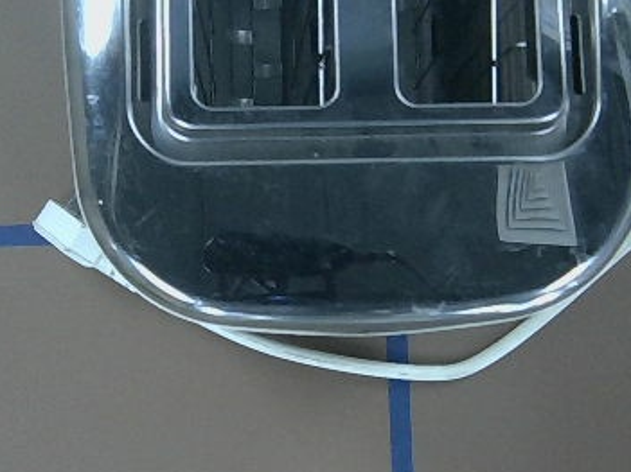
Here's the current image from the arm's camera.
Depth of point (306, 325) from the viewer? 222 millimetres
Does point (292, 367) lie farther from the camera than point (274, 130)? yep
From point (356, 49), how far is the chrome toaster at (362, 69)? 5 millimetres
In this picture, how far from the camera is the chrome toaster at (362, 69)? 223 millimetres
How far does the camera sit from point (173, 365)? 394 millimetres
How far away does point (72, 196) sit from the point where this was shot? 398 millimetres
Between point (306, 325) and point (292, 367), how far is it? 181 millimetres
